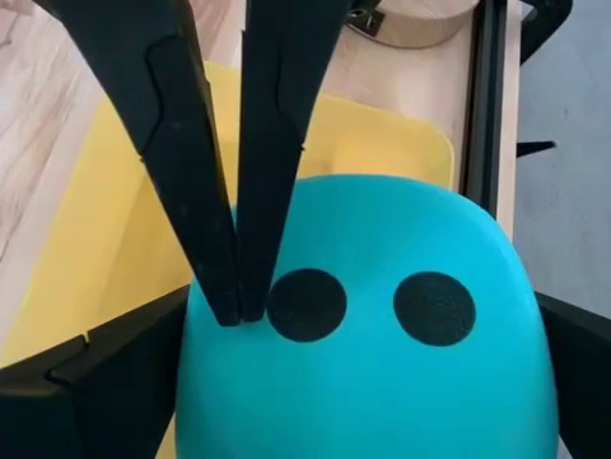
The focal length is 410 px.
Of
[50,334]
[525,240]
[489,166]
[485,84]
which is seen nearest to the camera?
[50,334]

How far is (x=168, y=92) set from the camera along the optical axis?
6.6 cm

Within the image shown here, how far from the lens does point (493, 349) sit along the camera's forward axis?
82 millimetres

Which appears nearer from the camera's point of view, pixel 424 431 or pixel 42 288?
pixel 424 431

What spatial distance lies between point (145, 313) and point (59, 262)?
7.51 inches

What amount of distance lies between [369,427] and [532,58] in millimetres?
1787

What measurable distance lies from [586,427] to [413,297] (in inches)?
1.62

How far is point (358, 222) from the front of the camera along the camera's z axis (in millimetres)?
94

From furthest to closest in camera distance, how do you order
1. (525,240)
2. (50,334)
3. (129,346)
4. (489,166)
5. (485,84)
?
(525,240) → (485,84) → (489,166) → (50,334) → (129,346)

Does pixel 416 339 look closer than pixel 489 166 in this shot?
Yes

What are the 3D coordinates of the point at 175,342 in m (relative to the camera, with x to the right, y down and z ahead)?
(-0.028, 0.025, 0.091)

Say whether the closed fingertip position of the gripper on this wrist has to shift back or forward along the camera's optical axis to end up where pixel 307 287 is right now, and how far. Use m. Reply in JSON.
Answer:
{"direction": "back", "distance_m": 0.020}

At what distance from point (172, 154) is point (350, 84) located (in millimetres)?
268

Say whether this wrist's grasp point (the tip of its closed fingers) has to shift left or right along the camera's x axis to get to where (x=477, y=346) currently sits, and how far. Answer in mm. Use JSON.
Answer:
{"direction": "right", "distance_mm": 21}

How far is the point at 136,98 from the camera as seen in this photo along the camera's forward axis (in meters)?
0.07

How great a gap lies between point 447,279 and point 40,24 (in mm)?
323

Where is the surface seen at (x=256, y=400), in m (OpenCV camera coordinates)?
(-0.009, 0.033, 0.081)

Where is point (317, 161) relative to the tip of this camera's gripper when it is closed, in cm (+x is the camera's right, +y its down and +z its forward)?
(-0.6, -6.6, 17.9)

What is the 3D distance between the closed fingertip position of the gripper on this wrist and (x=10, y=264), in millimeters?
223

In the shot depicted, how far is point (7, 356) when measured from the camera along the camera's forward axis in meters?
0.22

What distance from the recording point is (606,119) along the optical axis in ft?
4.87

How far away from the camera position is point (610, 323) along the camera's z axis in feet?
0.26

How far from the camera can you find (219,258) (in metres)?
0.08

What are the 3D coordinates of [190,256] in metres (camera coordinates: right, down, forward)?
(-0.020, 0.005, 0.075)

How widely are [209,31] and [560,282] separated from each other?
4.354ft

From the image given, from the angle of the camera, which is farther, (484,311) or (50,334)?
(50,334)

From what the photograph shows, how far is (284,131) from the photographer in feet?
0.23
